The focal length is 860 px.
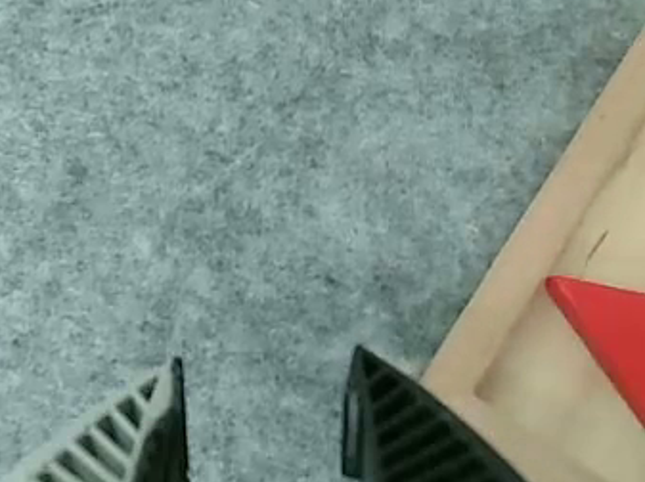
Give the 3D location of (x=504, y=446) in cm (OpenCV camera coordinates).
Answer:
(3.8, 4.3, 18.1)

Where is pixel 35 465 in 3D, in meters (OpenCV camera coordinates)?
(-0.033, 0.026, 0.097)

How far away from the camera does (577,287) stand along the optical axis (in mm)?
186

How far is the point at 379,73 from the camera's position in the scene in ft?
0.665

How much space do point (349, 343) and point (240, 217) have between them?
0.123 feet

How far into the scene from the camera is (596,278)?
190 mm

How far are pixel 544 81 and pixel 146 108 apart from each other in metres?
0.092

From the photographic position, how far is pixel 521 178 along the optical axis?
197mm

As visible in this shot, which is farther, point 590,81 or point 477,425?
point 590,81

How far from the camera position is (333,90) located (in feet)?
0.661

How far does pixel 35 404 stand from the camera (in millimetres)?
184

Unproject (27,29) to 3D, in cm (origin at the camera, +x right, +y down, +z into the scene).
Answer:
(-6.9, -5.0, 20.3)

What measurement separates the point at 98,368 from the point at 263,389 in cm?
3.6

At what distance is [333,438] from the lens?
0.183m

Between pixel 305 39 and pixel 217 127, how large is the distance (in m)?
0.030

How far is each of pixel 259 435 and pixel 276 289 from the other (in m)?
0.032

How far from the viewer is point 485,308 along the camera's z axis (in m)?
0.187

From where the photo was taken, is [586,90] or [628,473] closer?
[628,473]

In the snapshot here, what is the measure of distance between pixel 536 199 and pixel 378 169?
35 millimetres

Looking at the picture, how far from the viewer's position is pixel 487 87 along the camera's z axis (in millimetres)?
203
